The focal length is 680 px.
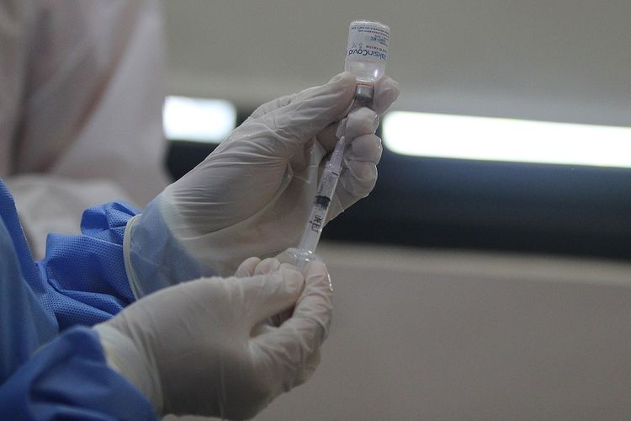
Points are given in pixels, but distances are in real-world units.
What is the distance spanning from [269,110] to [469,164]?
134 centimetres

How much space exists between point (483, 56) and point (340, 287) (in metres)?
0.87

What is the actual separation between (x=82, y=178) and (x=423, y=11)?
3.49 feet

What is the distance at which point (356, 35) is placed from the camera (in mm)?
868

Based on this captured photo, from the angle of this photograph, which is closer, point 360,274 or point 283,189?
point 283,189

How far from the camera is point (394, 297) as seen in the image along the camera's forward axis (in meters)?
2.16

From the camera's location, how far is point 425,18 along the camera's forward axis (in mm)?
1914

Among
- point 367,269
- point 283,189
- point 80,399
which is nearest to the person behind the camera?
point 80,399

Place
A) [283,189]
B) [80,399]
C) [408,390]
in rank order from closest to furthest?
[80,399], [283,189], [408,390]

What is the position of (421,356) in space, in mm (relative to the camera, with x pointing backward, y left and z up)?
(-2033, -318, -437)

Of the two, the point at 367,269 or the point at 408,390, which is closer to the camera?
the point at 408,390

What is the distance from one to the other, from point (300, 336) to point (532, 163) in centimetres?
160

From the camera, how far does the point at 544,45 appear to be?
206 cm

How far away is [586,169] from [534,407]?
31.5 inches

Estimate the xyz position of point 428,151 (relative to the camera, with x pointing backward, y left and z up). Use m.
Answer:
(-2.24, -0.37, 0.20)

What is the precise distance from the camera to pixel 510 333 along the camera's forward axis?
6.67ft

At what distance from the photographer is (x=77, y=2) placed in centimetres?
187

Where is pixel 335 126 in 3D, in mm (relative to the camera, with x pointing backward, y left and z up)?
(-961, -28, 118)

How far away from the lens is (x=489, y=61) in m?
2.20

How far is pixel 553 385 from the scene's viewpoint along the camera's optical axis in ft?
5.90

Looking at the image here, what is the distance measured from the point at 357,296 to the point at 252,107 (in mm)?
758

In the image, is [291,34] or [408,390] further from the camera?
[291,34]

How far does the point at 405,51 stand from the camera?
6.79 feet
